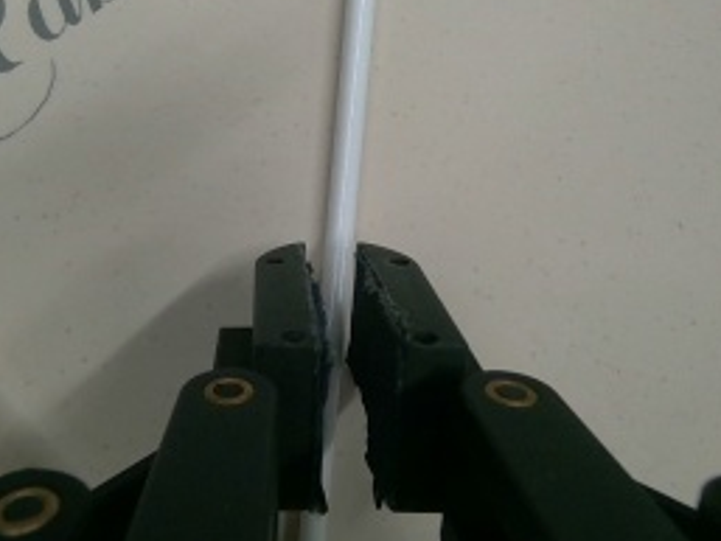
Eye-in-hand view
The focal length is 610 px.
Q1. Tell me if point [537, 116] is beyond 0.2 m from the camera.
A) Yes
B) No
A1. B) No

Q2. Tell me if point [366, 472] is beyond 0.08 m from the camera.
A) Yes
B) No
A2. A) Yes

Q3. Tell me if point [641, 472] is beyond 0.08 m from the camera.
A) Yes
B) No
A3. A) Yes

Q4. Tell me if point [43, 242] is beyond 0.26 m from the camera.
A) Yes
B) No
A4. B) No

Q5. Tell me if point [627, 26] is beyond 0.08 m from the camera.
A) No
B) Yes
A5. B) Yes

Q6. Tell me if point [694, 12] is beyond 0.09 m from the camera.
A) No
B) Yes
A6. B) Yes

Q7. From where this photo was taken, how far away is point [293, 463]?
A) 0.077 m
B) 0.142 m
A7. A) 0.077 m

